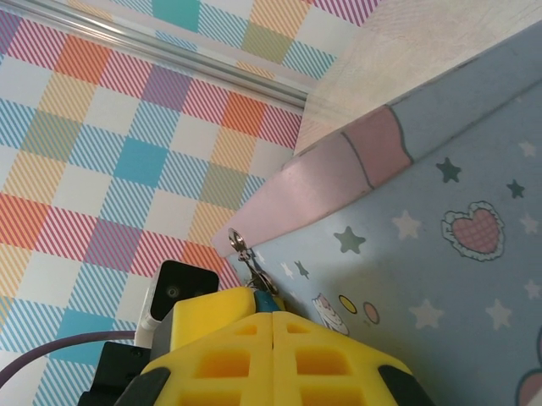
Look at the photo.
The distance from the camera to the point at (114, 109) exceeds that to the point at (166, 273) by 47 cm.
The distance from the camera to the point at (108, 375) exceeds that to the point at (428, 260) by 7 cm.
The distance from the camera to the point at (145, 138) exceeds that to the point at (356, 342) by 61 cm.
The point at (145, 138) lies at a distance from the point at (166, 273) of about 54 cm.
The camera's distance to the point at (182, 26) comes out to 64 cm.
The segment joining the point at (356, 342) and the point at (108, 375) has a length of 14 cm.
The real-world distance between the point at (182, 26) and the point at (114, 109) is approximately 22 cm.
